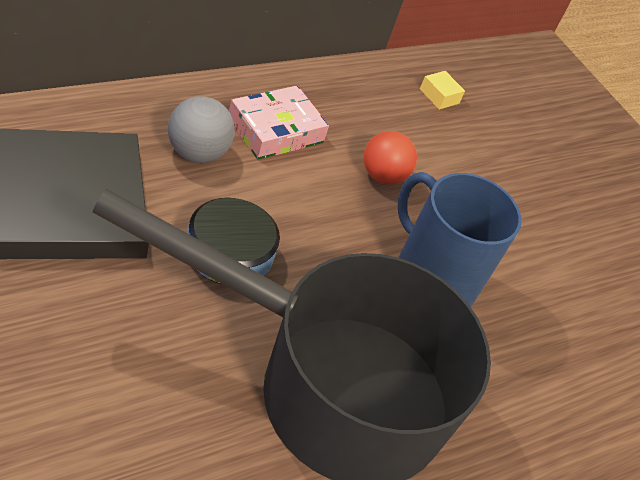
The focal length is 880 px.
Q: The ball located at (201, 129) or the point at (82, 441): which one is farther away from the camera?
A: ball located at (201, 129)
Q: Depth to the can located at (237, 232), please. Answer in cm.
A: 80.5
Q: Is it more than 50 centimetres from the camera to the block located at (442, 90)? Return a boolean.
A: True
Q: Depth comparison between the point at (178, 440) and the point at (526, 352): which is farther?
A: point at (526, 352)
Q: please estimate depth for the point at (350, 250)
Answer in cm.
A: 87.3
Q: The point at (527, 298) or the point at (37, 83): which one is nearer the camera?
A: point at (527, 298)
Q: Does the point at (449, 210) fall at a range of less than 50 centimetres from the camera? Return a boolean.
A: False
